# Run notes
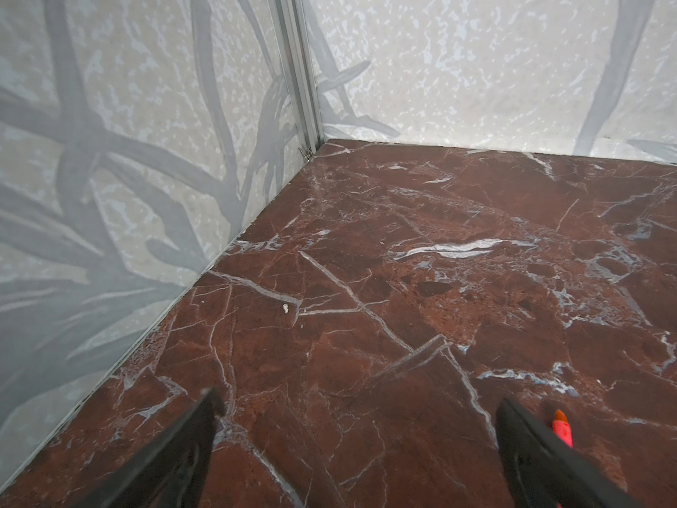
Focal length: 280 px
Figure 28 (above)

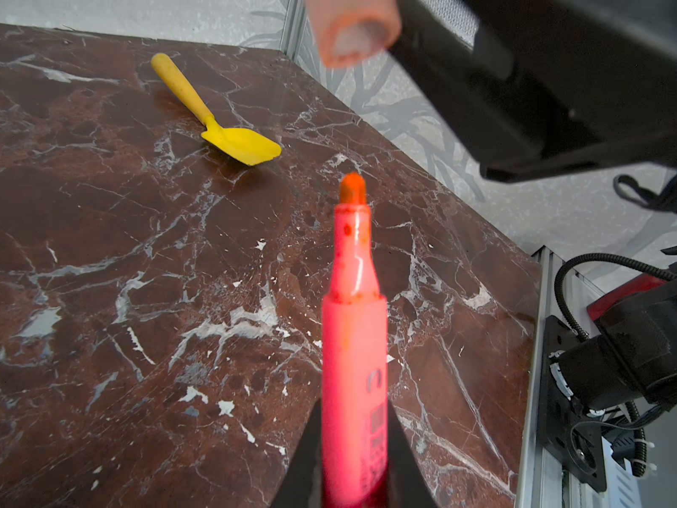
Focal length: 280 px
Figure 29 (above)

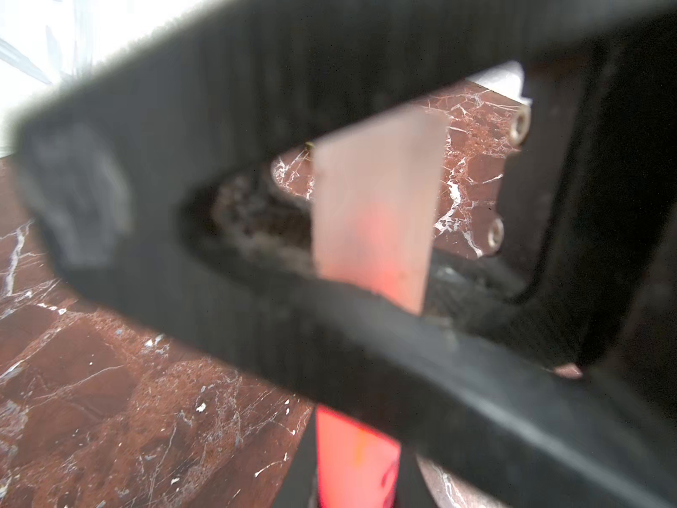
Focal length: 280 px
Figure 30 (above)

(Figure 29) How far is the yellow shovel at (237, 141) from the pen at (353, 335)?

37.4 cm

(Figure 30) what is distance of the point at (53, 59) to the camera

39.7 cm

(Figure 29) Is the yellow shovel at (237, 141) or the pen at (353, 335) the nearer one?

The pen

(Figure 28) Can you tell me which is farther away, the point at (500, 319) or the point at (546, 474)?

The point at (500, 319)

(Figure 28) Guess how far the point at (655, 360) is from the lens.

16.4 cm

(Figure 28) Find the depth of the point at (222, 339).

22.8 cm

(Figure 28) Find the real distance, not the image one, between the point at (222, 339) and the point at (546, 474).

21.4 cm

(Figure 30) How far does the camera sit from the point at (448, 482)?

19.7 cm

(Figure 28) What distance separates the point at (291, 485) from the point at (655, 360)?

22.8 cm

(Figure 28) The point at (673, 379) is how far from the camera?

15.6 cm

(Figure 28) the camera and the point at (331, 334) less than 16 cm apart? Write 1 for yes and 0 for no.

0

